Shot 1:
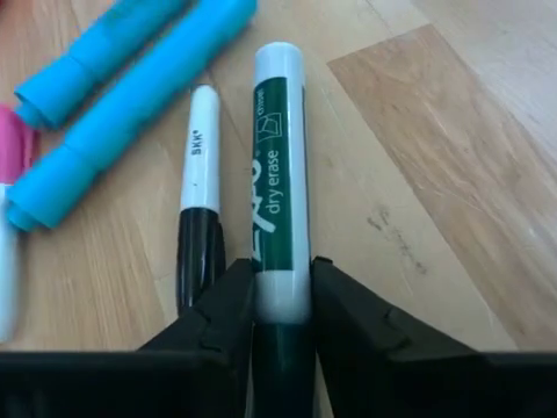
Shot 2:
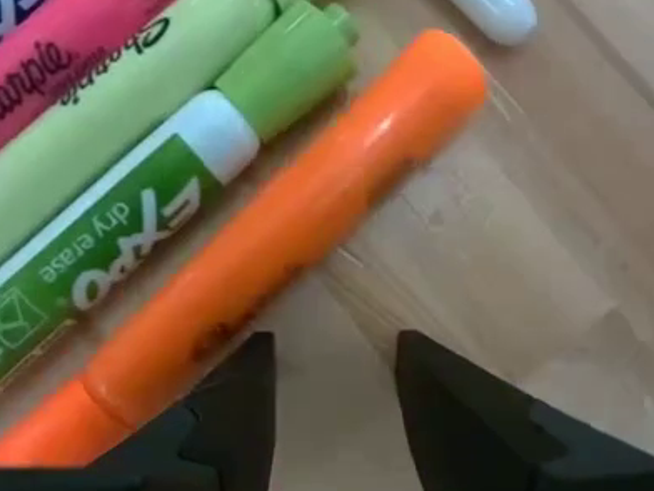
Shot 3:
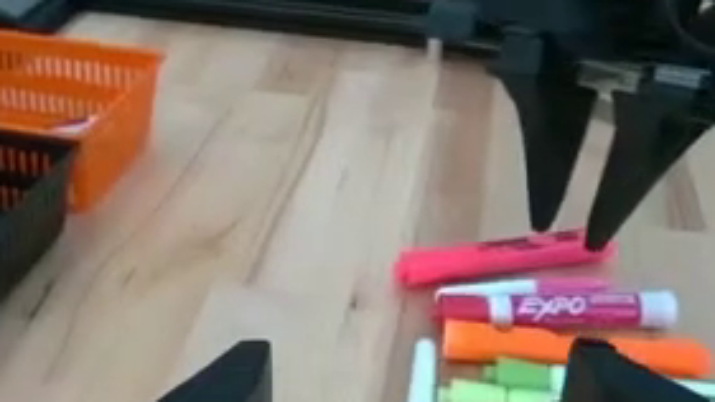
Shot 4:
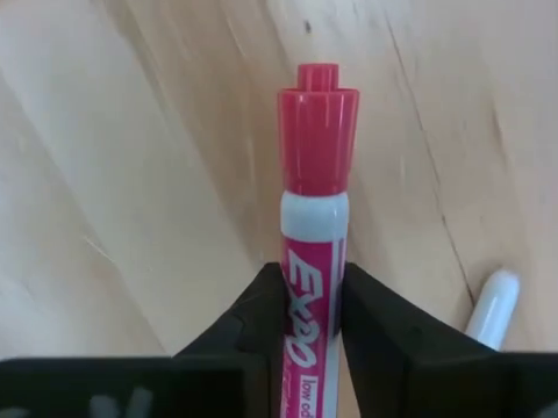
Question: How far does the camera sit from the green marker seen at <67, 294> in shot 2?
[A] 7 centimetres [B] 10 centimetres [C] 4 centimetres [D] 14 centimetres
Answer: [B] 10 centimetres

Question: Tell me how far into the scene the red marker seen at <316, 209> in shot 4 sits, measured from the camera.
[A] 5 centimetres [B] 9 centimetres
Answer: [B] 9 centimetres

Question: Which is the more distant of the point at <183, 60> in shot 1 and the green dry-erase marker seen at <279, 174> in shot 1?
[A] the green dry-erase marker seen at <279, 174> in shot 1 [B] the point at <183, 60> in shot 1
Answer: [B] the point at <183, 60> in shot 1

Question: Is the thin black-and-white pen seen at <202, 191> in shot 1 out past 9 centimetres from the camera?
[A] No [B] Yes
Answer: [B] Yes

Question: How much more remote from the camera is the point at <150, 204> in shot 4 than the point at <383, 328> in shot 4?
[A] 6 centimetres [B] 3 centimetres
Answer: [A] 6 centimetres

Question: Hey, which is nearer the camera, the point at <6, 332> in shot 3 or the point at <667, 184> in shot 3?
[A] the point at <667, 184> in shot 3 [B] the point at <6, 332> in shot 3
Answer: [B] the point at <6, 332> in shot 3

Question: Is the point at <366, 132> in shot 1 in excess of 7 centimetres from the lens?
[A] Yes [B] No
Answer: [A] Yes

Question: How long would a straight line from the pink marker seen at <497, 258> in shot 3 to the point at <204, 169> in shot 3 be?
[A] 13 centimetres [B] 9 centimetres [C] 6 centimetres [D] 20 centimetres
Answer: [D] 20 centimetres

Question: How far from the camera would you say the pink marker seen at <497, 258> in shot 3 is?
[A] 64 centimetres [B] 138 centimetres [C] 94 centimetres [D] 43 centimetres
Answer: [D] 43 centimetres

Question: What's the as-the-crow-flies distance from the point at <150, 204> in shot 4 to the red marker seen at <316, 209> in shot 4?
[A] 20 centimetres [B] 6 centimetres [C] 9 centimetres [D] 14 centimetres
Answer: [B] 6 centimetres

